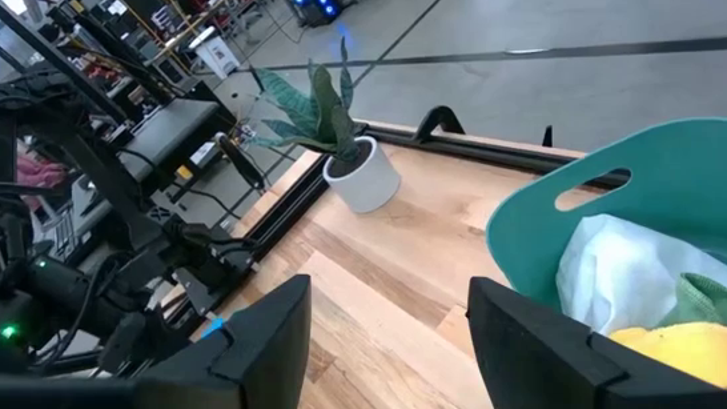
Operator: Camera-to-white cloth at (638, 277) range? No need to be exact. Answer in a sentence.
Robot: Along the camera's viewing axis, the white cloth at (638, 277) is 31 centimeters out.
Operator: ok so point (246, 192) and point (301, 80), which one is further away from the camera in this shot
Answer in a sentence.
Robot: From the camera's viewpoint, the farther of point (246, 192) and point (301, 80) is point (301, 80).
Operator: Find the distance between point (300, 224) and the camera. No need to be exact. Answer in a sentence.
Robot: In this image, the depth of point (300, 224) is roughly 75 centimeters.
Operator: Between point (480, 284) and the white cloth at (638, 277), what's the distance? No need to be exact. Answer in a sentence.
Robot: The estimated distance from the white cloth at (638, 277) to point (480, 284) is 27 centimeters.
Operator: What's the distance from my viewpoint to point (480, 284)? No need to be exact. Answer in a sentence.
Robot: From where the picture was taken, point (480, 284) is about 10 centimeters away.
